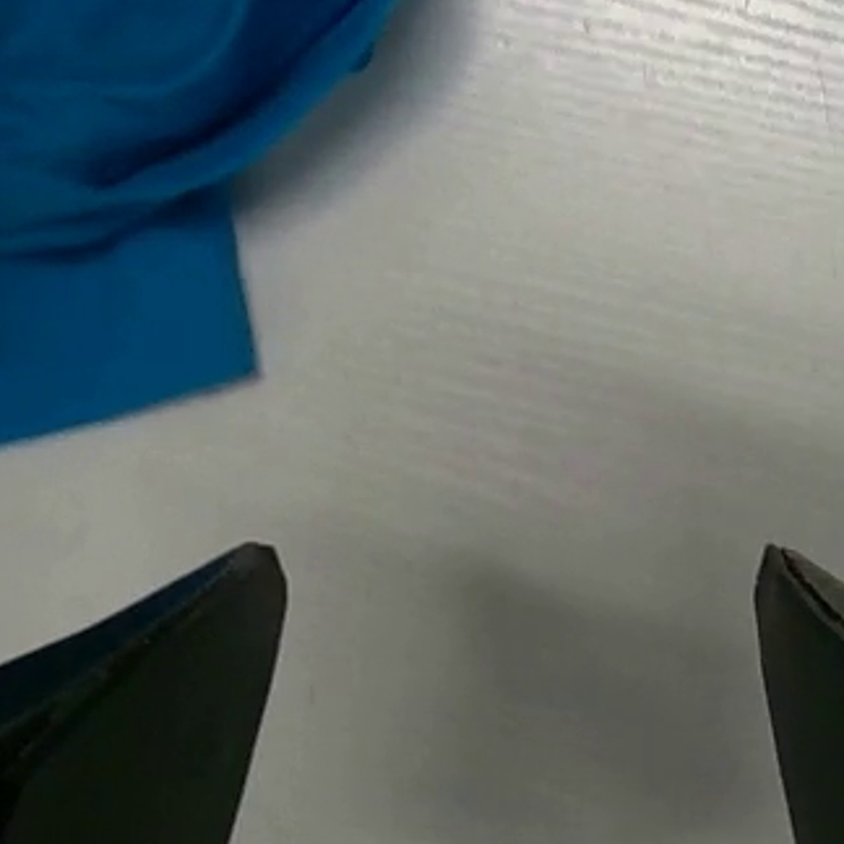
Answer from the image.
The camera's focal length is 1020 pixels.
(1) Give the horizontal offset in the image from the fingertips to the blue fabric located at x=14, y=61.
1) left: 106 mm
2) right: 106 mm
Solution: 1) left: 106 mm
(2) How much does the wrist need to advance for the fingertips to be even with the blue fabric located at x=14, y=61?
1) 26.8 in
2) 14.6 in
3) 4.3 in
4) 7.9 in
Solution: 3) 4.3 in
